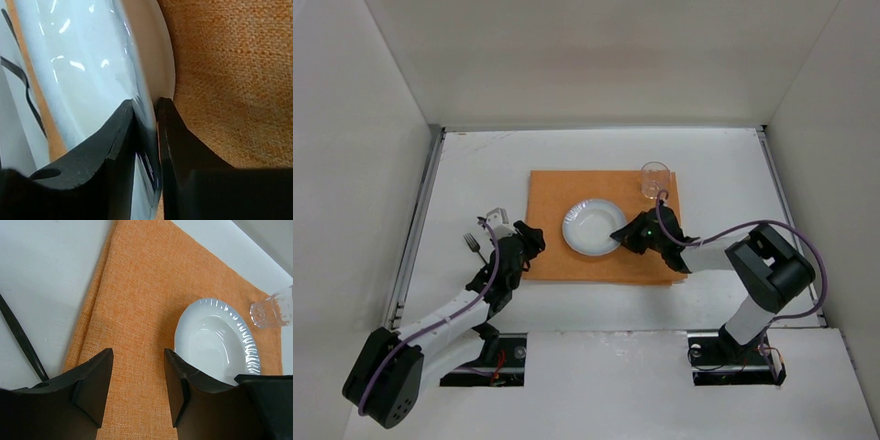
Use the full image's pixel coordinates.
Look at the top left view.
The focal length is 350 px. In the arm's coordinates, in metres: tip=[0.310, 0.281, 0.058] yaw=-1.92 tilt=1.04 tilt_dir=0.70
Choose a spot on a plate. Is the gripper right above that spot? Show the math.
Plate: at (81, 33)
Spot straight below the gripper: (186, 92)
Error right in the picture ~ -0.084 m
Error up in the picture ~ 0.008 m
Picture right, in the arm's axes = (cos(yaw), sin(yaw)) = (cos(-1.92), sin(-1.92)) = (-0.342, -0.940)
Picture up, in the arm's axes = (-sin(yaw), cos(yaw)) = (0.940, -0.342)
Move = error right * picture right + error up * picture up = -0.084 * (-0.342, -0.940) + 0.008 * (0.940, -0.342) = (0.036, 0.076) m
New position = tip + move = (0.310, 0.281) + (0.036, 0.076) = (0.346, 0.357) m
Distance to move = sqrt(0.036**2 + 0.076**2) = 0.084 m
Lined up (within 0.02 m)? 0.084 >= 0.02, so no
